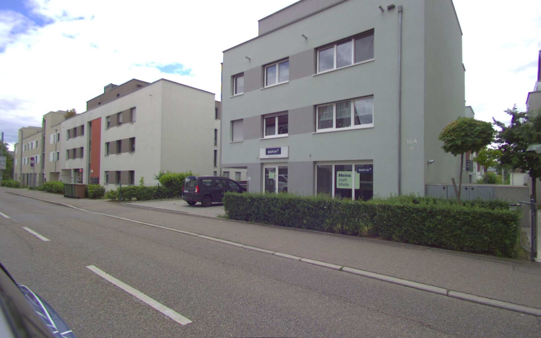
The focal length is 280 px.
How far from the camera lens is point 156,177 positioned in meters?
20.5

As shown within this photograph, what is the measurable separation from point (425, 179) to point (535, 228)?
5057 millimetres

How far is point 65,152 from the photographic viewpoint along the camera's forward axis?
40.6m

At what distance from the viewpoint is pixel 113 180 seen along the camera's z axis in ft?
95.0

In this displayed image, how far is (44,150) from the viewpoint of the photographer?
48.6m

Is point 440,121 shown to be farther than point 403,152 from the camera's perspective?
Yes

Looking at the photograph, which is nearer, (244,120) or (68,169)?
(244,120)

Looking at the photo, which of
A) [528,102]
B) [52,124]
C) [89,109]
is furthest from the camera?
[52,124]

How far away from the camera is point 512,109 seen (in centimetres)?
1663

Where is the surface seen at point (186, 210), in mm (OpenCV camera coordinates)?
(-3738, 1941, 13086)

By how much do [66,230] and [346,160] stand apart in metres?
10.7

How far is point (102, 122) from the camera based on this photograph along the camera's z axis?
103ft

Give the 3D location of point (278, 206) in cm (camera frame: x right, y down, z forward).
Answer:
(38, 115, 877)

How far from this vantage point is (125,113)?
2759 centimetres

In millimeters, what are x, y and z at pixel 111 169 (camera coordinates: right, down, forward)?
(-16286, 104, 29515)

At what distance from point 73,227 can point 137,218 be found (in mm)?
2348

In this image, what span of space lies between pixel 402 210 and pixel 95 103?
133 feet

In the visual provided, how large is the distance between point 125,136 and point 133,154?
265cm

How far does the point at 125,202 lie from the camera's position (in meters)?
17.0

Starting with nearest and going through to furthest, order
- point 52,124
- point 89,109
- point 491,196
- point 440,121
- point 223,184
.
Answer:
1. point 491,196
2. point 440,121
3. point 223,184
4. point 89,109
5. point 52,124

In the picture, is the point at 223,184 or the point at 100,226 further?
the point at 223,184

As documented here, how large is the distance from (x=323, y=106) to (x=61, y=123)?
50.9m

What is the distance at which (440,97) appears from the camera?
12.9 meters
